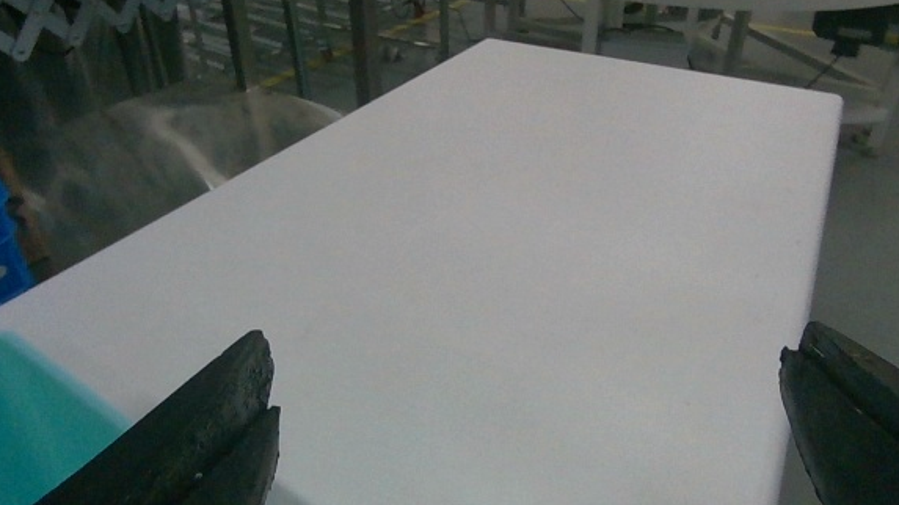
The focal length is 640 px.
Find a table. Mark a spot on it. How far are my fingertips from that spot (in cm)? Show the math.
Where the fingertips would meet: at (536, 339), depth ≈ 10.0 cm
Table: at (560, 259), depth ≈ 48.7 cm
Ahead = object depth − fingertip depth = 48.7 − 10.0 = 38.7 cm
Right of the fingertips ≈ 5.2 cm
Down from the fingertips ≈ 2.6 cm
Distance = √(ahead² + right² + down²) = √(38.7² + 5.2² + 2.6²) = 39.1 cm
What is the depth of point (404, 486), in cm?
31.9
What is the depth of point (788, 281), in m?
0.46
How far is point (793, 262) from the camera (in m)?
0.48
